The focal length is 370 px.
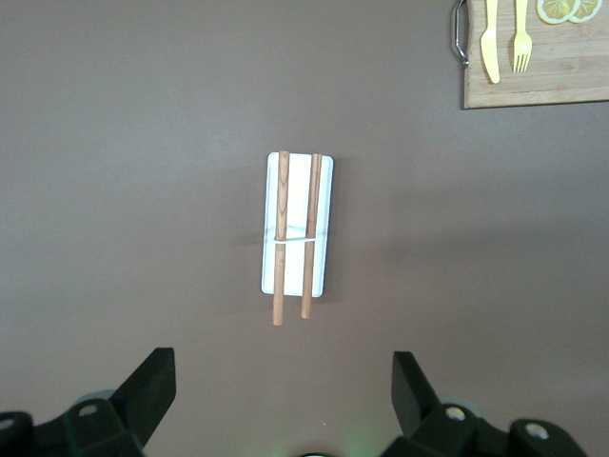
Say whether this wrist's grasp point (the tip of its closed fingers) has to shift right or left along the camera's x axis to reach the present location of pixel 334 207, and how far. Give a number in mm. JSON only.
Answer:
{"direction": "right", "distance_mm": 55}

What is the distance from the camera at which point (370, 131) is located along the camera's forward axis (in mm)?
596

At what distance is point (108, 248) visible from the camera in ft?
2.103

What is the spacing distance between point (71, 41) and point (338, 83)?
429 mm

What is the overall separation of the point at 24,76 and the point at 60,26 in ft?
0.332

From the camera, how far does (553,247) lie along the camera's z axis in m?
0.622

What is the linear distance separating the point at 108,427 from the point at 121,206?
1.960 feet

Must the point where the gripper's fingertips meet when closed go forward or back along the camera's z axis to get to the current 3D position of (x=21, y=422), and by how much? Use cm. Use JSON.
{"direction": "back", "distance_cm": 5.2}

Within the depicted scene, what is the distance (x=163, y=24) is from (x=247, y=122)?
19.8cm

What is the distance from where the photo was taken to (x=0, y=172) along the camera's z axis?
62.0 centimetres

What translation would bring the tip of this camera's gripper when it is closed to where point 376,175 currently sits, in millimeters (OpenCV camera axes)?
(124, -156, 444)

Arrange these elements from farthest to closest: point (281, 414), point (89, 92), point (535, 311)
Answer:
point (281, 414) > point (535, 311) > point (89, 92)

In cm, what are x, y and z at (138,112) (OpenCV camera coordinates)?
(-27.6, -19.6, 59.9)

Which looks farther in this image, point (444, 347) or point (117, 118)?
point (444, 347)

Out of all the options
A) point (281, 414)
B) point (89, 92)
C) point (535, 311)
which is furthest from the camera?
point (281, 414)

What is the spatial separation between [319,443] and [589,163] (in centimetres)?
68.4

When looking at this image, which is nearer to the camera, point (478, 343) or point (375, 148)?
point (375, 148)

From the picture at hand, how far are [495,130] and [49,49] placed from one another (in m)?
0.727

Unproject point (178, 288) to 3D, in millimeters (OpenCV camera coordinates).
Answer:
(-229, 98, 652)

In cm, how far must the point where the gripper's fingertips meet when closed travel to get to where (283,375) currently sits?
55.2

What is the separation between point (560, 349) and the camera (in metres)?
0.654

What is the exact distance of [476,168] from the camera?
60.2 cm

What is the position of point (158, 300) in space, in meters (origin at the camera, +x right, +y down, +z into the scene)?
(-0.266, 0.121, 0.657)

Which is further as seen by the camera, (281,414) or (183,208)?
(281,414)

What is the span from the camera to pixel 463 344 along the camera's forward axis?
25.85 inches

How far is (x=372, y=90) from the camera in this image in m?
0.585

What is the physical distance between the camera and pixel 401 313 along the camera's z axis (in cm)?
65.0
